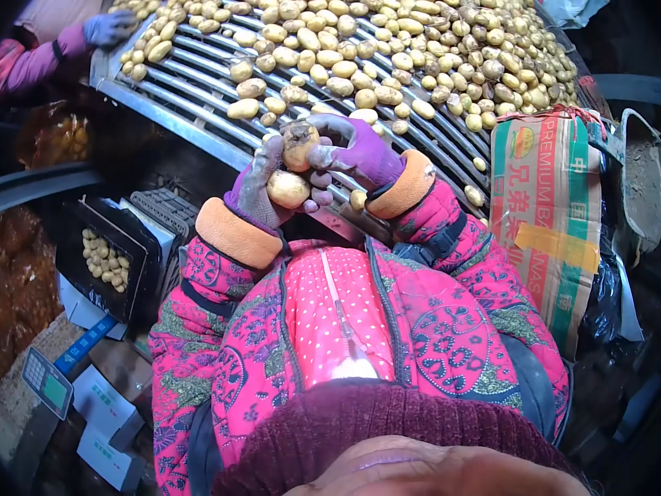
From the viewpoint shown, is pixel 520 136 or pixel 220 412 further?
pixel 520 136

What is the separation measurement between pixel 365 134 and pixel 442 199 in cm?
12.0

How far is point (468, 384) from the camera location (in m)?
0.133

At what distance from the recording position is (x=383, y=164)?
0.265 m

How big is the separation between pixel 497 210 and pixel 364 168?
1.109ft

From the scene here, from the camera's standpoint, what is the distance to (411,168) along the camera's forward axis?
26.4cm

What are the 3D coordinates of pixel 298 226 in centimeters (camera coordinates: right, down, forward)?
(-8.1, -5.4, 65.0)

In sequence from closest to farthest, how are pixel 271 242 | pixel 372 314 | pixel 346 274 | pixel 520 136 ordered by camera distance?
pixel 372 314 → pixel 346 274 → pixel 271 242 → pixel 520 136

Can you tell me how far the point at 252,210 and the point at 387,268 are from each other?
156 mm

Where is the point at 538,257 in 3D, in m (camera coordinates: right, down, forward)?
(0.331, 0.014, 0.304)

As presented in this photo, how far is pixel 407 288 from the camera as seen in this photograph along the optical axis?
0.222 meters

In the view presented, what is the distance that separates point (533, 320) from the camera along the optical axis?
7.12 inches

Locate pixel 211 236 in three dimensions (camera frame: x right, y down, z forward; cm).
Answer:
(-13.0, -1.3, 25.9)

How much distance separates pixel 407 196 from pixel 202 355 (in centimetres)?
29.2

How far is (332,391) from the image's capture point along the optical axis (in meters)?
0.122

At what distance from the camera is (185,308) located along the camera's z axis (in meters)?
0.268

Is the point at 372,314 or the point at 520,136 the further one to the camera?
the point at 520,136

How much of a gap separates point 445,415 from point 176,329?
0.297 metres

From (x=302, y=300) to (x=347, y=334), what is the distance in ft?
0.214

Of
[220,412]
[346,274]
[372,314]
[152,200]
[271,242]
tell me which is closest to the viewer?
[220,412]

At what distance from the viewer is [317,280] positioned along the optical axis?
26.2 centimetres

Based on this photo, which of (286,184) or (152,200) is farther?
(152,200)

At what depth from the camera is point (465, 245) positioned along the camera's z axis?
0.300 m
